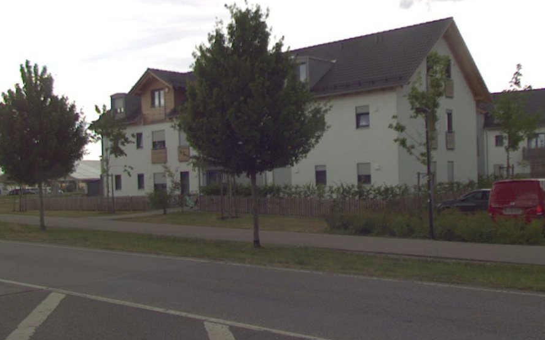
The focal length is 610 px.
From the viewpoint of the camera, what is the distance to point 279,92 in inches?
699

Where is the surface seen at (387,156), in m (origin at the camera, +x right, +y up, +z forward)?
(5.72, 0.67, 31.07)

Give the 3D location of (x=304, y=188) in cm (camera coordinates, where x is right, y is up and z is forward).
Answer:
(175, -97, 3432)

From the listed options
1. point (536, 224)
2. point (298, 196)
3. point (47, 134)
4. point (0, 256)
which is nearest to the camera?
point (0, 256)

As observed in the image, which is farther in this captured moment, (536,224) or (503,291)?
(536,224)

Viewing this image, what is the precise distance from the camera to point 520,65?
31.4m

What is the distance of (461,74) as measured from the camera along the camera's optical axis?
37.0 meters

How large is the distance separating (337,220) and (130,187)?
24.8 metres

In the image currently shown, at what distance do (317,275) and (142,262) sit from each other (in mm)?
3913

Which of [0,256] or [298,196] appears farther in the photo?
[298,196]

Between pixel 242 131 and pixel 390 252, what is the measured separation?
5359 millimetres

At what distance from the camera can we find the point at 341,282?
9501mm

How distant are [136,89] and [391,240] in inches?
1087

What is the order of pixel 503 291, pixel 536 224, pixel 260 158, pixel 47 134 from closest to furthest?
pixel 503 291
pixel 260 158
pixel 536 224
pixel 47 134

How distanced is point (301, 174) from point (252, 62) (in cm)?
1795

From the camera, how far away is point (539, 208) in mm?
19928

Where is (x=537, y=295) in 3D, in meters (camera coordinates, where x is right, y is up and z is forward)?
(3.47, -1.61, 8.26)

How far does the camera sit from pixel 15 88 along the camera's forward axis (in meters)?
24.8

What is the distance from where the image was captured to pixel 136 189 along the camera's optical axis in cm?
4383

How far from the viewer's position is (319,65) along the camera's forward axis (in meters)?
34.9

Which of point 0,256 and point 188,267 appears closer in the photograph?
point 188,267

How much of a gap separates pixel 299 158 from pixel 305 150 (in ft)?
1.72

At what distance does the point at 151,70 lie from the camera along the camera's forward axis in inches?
1653
